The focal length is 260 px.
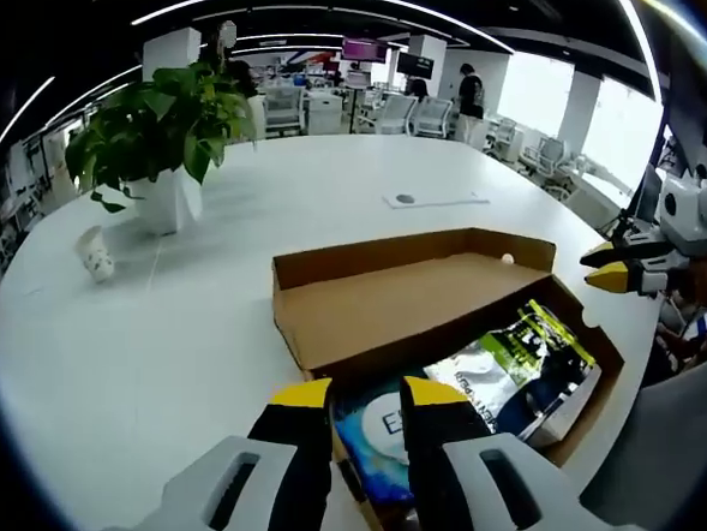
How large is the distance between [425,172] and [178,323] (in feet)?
2.236

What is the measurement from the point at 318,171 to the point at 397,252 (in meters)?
0.391

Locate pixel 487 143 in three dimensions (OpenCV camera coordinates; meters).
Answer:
(2.398, -2.229, 3.748)

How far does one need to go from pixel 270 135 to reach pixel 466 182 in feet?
9.088

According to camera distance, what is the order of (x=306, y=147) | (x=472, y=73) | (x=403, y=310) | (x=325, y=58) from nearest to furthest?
1. (x=403, y=310)
2. (x=306, y=147)
3. (x=472, y=73)
4. (x=325, y=58)

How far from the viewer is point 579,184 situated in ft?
4.786

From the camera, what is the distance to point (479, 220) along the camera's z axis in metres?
0.490

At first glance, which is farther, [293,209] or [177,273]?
[293,209]

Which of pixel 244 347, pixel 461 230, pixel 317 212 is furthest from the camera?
pixel 317 212

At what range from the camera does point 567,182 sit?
2.881 m

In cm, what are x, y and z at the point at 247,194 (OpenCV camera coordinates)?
(-23.1, -15.4, 50.3)

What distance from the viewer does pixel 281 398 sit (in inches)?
3.38

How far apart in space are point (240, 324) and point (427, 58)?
167.62 inches

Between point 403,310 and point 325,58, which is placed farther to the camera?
point 325,58

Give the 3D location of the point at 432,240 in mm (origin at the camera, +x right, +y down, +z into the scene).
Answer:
(111, -35, 343)

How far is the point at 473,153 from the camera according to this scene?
0.961 m

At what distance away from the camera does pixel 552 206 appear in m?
0.646

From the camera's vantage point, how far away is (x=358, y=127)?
2.624m

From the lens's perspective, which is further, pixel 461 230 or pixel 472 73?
pixel 472 73

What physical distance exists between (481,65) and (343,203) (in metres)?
6.505

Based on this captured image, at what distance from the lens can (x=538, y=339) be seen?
0.196m

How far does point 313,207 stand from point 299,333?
0.323 metres

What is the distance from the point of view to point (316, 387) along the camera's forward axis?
0.095 metres
